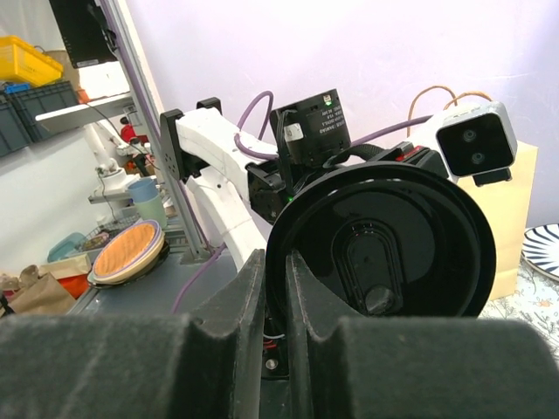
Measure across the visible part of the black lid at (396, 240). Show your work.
Real span ≈ 8.6 cm
Edges: (266, 250), (491, 234)
Apparent span = √((491 − 266)² + (250 − 234)²) = 226 px
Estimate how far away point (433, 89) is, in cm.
68.7
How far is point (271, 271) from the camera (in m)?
0.14
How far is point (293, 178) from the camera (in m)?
0.34
